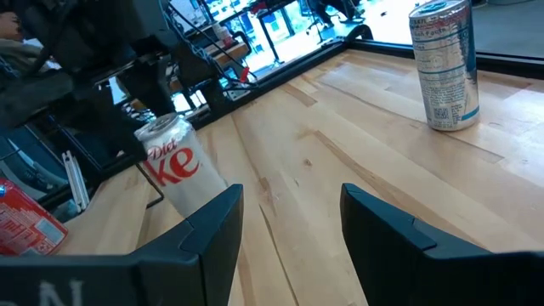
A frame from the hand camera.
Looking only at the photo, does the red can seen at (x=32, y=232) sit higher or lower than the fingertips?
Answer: In the photo, the red can seen at (x=32, y=232) appears lower than the fingertips.
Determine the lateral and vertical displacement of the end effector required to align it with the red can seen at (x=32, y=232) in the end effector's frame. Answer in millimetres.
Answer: Move 329 millimetres to the left and 171 millimetres down.
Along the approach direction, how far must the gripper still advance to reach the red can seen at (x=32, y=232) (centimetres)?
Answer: Roughly 20.6 centimetres ahead of the tips.
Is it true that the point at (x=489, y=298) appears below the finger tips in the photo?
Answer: Yes.
